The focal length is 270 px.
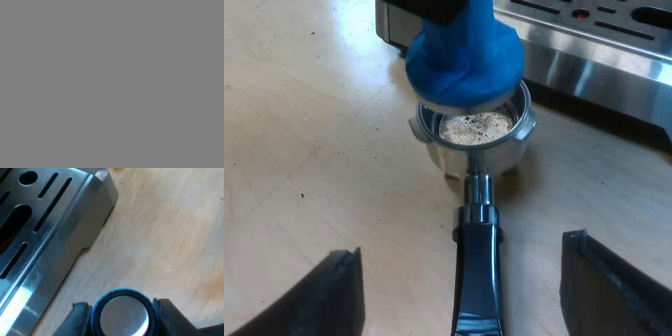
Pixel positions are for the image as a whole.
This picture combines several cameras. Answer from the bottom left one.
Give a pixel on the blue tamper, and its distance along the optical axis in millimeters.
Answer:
[124,321], 96 millimeters

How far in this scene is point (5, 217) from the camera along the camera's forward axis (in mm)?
249

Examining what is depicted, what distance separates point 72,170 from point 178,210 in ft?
0.409

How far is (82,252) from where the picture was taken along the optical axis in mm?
291

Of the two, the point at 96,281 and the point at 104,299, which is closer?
the point at 104,299

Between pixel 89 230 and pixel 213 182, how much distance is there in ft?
0.542

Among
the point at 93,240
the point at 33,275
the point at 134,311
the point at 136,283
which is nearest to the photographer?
the point at 134,311

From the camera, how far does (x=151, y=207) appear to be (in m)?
0.312

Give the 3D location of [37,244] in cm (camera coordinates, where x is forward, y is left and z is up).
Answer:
(23.3, 6.4, 0.6)

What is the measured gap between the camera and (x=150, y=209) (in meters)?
0.311

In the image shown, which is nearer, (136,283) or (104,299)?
(104,299)

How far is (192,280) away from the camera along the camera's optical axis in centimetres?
26.8

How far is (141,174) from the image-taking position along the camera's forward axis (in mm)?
336

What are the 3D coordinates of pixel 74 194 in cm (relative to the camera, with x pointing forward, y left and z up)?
(25.5, 3.5, 5.3)

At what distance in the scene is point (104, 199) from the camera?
0.277 meters

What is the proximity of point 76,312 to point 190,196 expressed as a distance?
0.828ft

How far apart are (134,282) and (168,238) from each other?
0.063m

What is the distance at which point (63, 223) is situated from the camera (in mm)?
242
